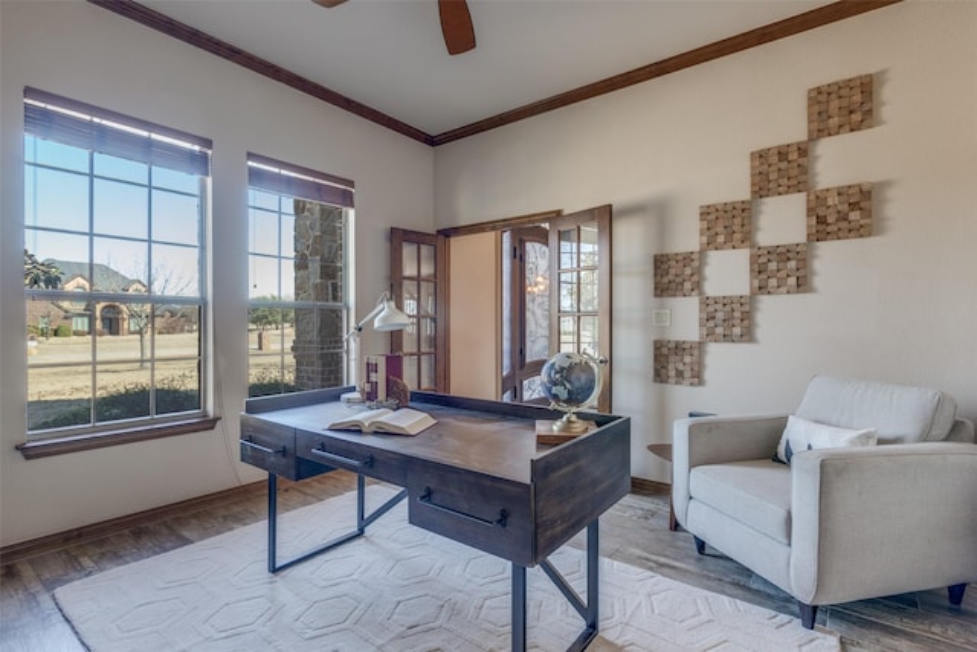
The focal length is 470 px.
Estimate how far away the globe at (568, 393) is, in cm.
164.6
